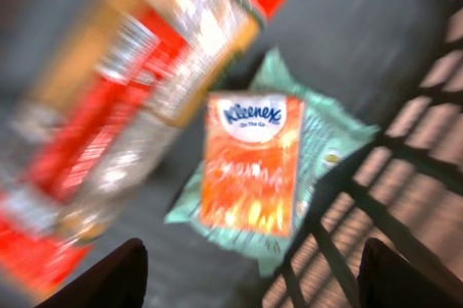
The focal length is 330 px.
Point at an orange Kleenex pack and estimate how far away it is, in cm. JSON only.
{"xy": [254, 121], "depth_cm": 17.8}
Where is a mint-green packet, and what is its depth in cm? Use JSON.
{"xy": [336, 135], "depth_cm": 20.7}
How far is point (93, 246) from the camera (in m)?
0.238
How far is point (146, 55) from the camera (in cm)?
17.4
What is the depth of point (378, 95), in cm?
21.3
